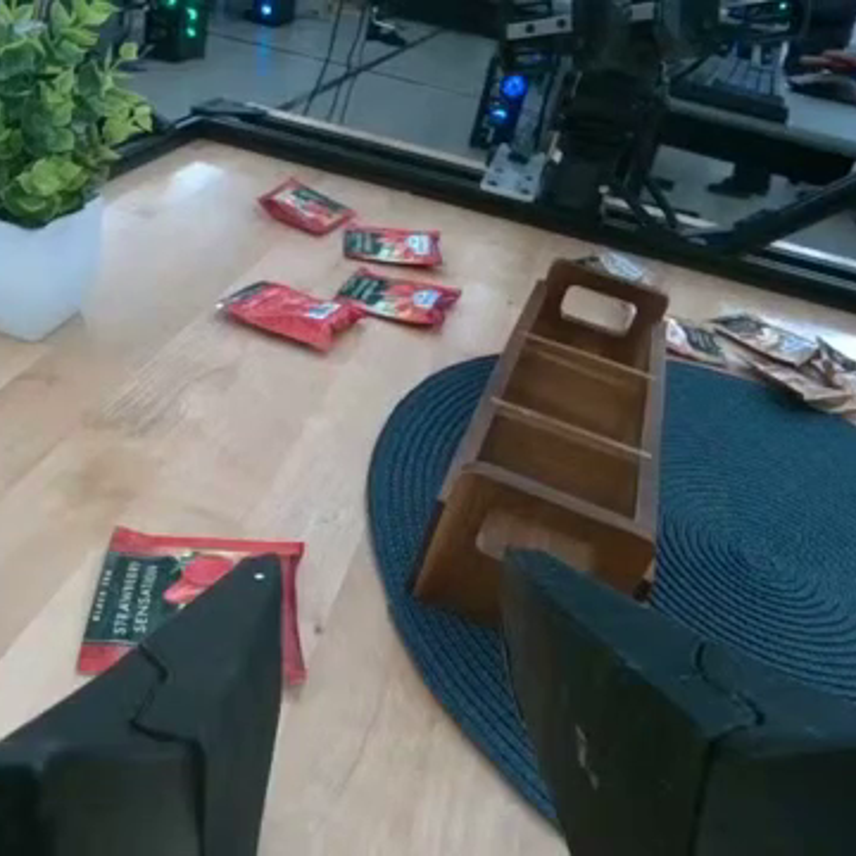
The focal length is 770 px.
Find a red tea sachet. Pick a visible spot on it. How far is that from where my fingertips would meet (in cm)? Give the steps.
Where the fingertips would meet: at (386, 569), depth ~ 11.0 cm
Red tea sachet: at (407, 300), depth ~ 51.7 cm
Forward = object depth - fingertip depth = 51.7 - 11.0 = 40.7 cm
Right of the fingertips ~ 5.2 cm
Down from the fingertips ~ -10.9 cm
Straight-line distance = sqrt(forward**2 + right**2 + down**2) = sqrt(40.7**2 + 5.2**2 + (-10.9)**2) = 42.5 cm
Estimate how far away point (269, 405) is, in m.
0.399
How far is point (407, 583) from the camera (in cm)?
31.1
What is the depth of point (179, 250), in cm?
53.3
